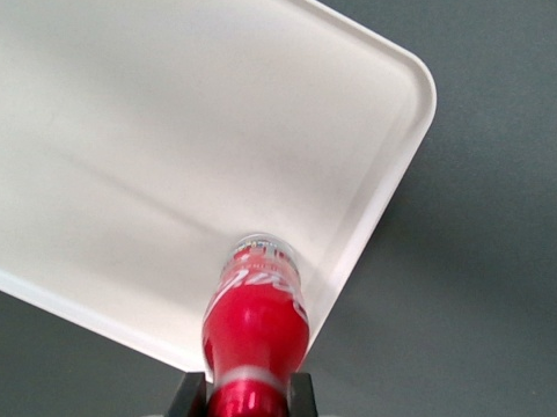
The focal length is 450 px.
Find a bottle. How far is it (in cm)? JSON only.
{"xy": [255, 320], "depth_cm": 17.3}
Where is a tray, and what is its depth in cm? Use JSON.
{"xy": [125, 116], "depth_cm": 29.1}
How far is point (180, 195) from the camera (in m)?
0.301
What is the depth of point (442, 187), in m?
0.307
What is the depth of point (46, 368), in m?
0.324
